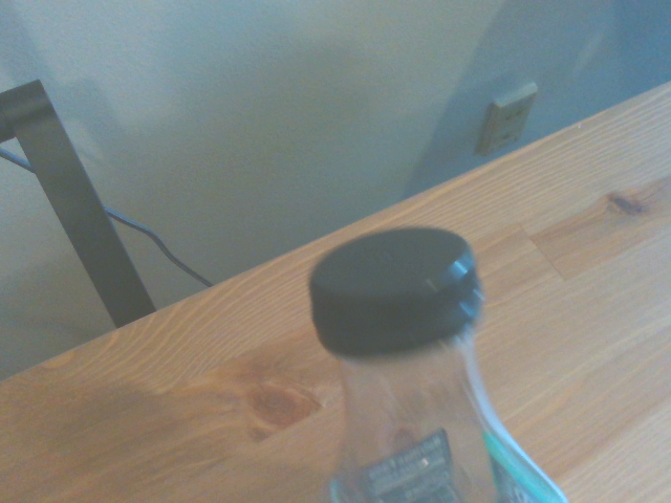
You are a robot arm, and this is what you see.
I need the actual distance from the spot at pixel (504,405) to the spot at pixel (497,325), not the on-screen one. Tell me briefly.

I get 4.3 centimeters.

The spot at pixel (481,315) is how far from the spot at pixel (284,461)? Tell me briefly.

Close to 12.7 centimeters.

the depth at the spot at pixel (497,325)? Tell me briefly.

The spot at pixel (497,325) sits about 33.5 centimeters away.

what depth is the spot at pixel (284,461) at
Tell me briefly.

Somewhere near 29.5 centimeters.

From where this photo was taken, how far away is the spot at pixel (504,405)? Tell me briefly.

About 31.3 centimeters from the camera.

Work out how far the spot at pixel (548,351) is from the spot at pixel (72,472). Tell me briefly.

Approximately 23.7 centimeters.

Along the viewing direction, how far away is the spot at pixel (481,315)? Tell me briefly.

33.7 centimeters or so.

